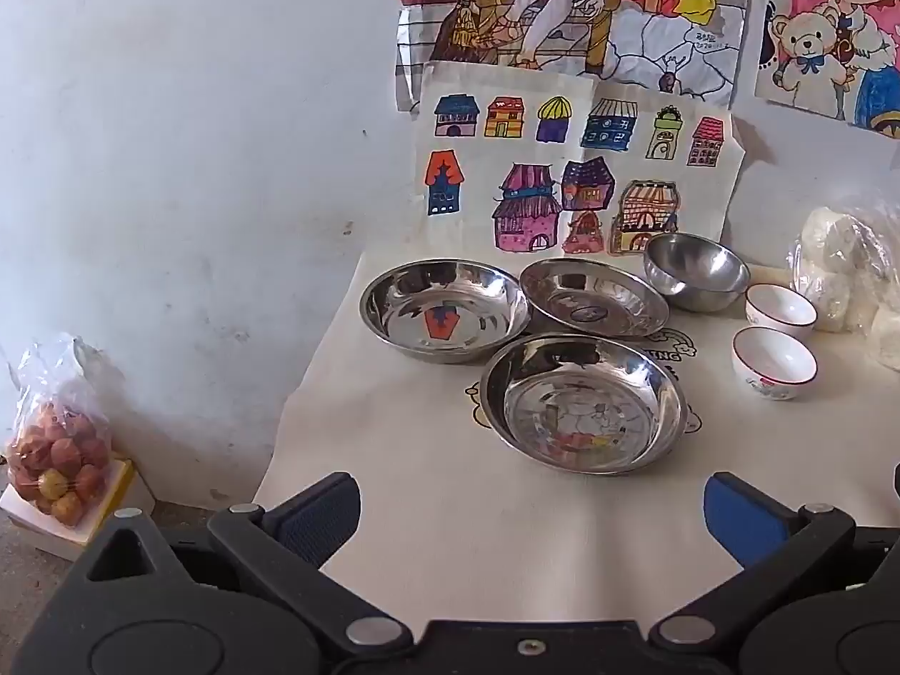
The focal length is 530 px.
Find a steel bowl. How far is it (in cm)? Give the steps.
Position in the image: (579, 403)
Opposite edges: (481, 384), (685, 424)
Span in pixels = sqrt((685 - 481)^2 + (424 - 384)^2) = 208 px
Real span: about 15.9 cm
Distance from the camera = focal length * real span / span in pixels = 530 * 15.9 / 208 = 40.5 cm
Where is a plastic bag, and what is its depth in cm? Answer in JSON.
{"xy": [868, 267], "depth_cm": 50.2}
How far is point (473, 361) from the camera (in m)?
0.475
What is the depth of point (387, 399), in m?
0.424
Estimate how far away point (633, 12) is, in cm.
46.4
